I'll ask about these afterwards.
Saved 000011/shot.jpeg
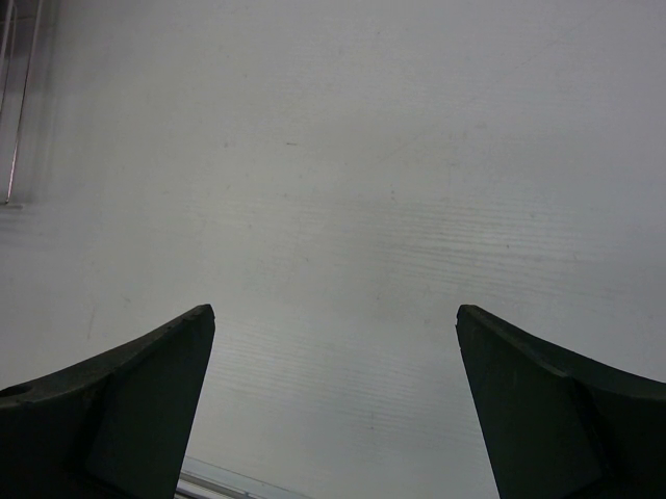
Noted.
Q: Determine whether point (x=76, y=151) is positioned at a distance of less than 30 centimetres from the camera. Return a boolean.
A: False
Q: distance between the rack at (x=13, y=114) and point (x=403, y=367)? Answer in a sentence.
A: I'd say 48.0 centimetres.
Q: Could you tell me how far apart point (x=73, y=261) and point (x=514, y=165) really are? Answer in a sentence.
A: They're about 40.0 centimetres apart.
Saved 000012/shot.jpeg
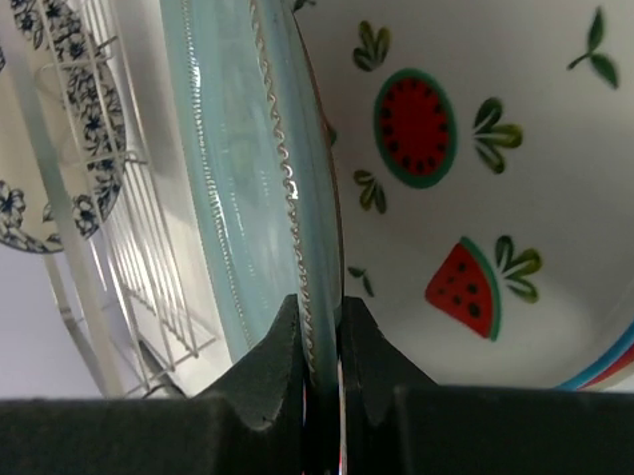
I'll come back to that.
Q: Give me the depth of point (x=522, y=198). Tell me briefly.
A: 15.6 centimetres or so.
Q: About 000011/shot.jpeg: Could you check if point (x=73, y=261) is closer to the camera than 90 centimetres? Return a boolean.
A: True
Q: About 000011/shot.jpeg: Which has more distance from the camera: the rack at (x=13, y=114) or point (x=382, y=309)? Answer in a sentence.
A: The rack at (x=13, y=114) is farther.
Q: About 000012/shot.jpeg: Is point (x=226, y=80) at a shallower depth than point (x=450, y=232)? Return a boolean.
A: False
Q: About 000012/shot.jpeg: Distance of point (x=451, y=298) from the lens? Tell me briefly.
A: 19.3 centimetres.
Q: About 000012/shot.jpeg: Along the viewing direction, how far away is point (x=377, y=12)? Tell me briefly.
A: Somewhere near 18.3 centimetres.
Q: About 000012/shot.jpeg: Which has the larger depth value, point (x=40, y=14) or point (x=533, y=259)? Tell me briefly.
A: point (x=40, y=14)
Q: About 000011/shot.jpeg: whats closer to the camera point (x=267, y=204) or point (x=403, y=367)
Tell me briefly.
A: Point (x=403, y=367), I think.
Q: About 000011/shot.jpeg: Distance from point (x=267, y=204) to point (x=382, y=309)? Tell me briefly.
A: 12.8 centimetres or so.
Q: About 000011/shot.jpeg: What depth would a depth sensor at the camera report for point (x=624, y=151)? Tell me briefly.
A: Roughly 27.3 centimetres from the viewpoint.
